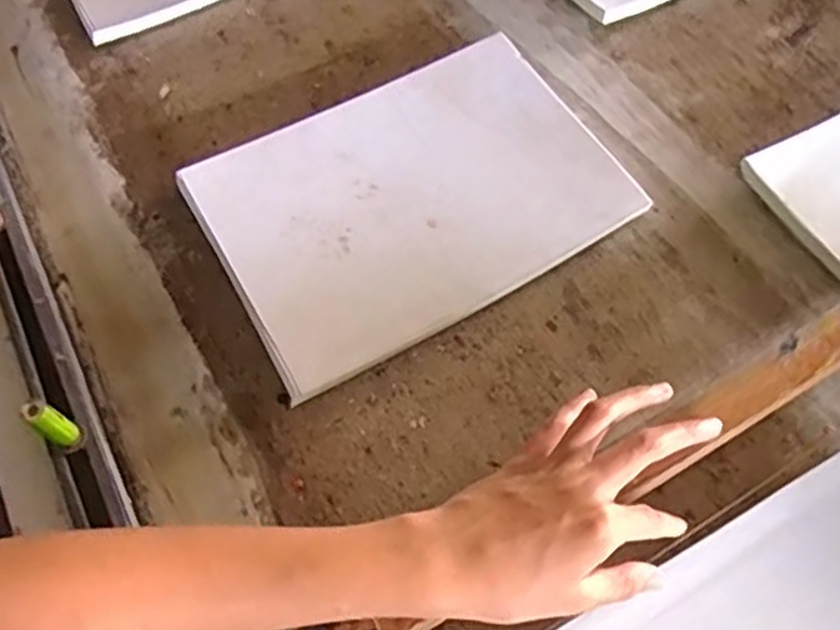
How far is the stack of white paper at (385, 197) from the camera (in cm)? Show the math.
Endpoints: (234, 287), (572, 109)
Physical size ≈ 26.6 cm
Size in pixels = √((572 - 234)² + (287 - 109)²) = 382 px
Focal length ≈ 760 px
Distance from the camera = focal length · physical size / size in pixels = 760 · 26.6 / 382 = 52.9 cm
